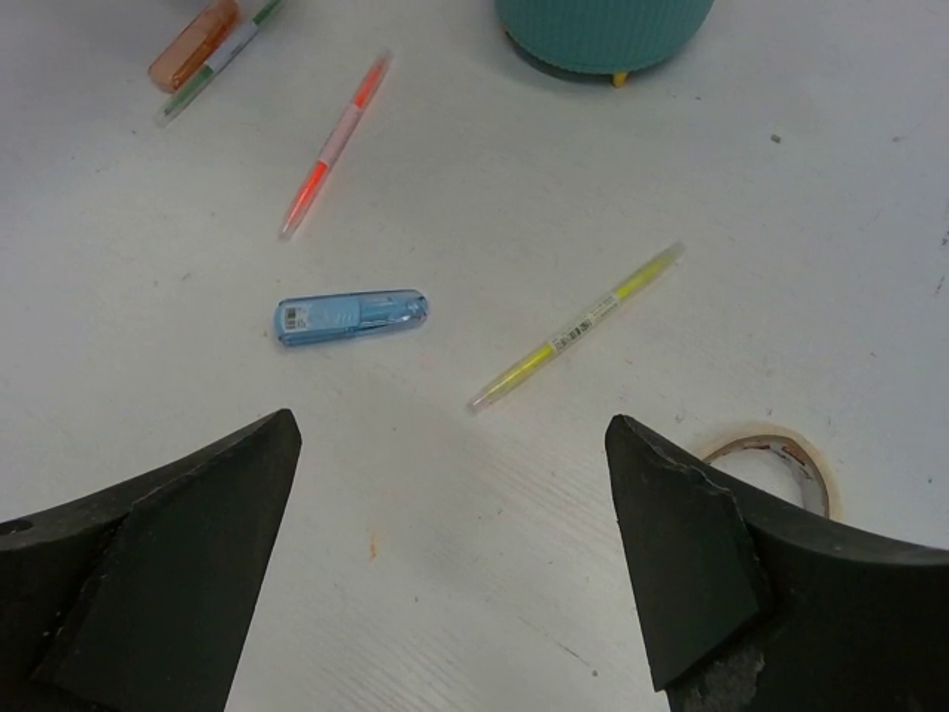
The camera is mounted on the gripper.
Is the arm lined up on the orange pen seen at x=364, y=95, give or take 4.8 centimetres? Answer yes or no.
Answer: no
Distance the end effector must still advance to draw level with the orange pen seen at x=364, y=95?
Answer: The approach-axis offset between the TCP and the orange pen seen at x=364, y=95 is 30.1 centimetres.
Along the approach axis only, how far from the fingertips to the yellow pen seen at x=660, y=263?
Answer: In the pointing direction, the distance still to close between the jaws and the yellow pen seen at x=660, y=263 is 17.7 centimetres.
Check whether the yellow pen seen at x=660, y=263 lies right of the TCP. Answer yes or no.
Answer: yes
